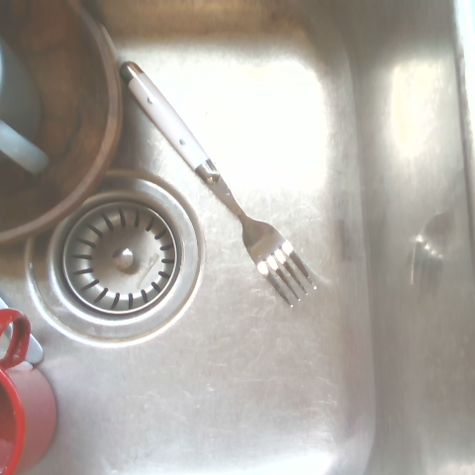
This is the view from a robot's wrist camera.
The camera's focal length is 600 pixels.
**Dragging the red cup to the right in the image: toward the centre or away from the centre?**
toward the centre

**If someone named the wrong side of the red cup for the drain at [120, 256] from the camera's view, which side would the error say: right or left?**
left

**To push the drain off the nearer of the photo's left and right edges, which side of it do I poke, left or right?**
right

